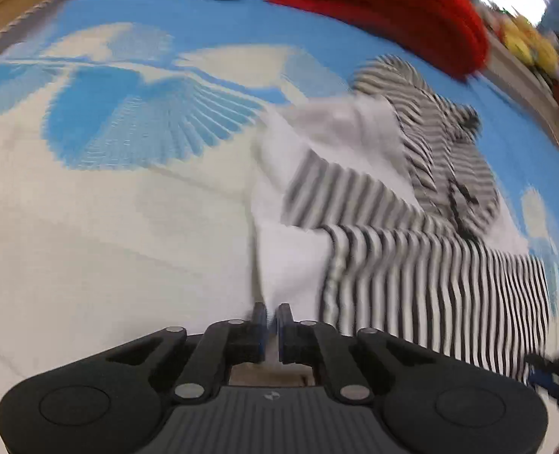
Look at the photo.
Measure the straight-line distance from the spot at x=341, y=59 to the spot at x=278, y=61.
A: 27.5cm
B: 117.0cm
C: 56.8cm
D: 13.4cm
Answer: D
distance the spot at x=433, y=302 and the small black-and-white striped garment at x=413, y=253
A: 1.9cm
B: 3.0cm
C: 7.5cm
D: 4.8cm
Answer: D
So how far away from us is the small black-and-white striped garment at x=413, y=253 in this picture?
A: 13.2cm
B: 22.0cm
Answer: B
